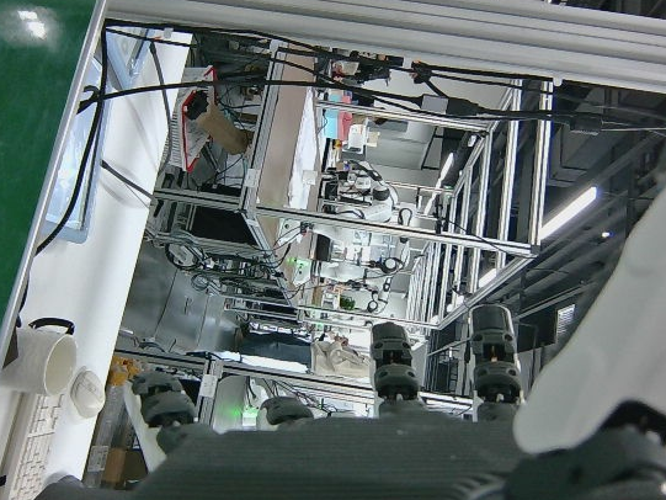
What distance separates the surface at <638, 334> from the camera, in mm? about 88mm
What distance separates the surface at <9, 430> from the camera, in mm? about 816mm
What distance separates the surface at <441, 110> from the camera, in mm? about 571mm
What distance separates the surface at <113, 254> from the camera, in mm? about 1100mm
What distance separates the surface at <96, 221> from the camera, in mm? about 1009mm
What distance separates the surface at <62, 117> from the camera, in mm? about 358mm
